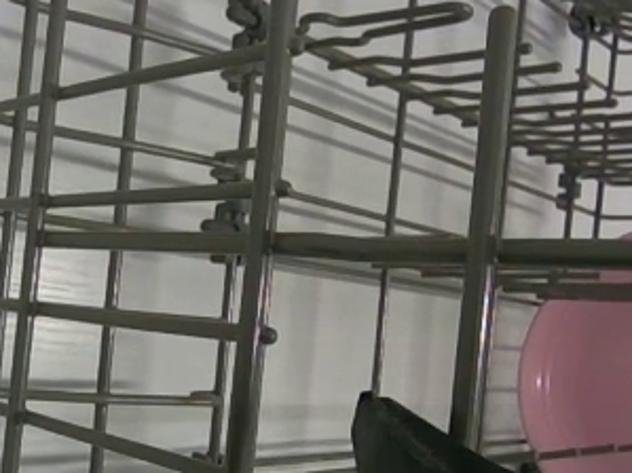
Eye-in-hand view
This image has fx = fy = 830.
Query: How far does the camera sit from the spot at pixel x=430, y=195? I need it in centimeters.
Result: 50.3
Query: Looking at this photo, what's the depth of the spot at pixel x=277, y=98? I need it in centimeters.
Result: 16.5
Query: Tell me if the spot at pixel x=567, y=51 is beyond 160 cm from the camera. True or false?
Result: False.
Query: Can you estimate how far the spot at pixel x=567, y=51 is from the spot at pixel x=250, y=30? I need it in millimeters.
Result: 347
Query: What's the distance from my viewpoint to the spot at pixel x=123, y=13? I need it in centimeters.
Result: 33.4
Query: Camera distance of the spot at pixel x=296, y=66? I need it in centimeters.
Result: 41.3
